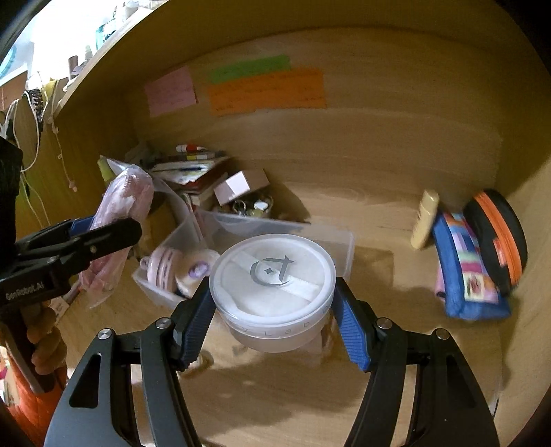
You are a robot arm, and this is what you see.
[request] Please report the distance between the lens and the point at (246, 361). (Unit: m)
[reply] Its depth is about 0.210 m.
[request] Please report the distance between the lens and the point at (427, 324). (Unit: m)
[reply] Its depth is about 0.197 m.
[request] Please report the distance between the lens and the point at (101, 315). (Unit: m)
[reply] Its depth is about 0.267 m.
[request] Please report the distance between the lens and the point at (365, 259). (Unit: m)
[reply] Its depth is about 0.307 m.
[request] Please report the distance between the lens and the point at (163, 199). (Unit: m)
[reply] Its depth is about 0.333 m.
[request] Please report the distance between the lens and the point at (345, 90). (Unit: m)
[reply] Its depth is about 0.246 m.
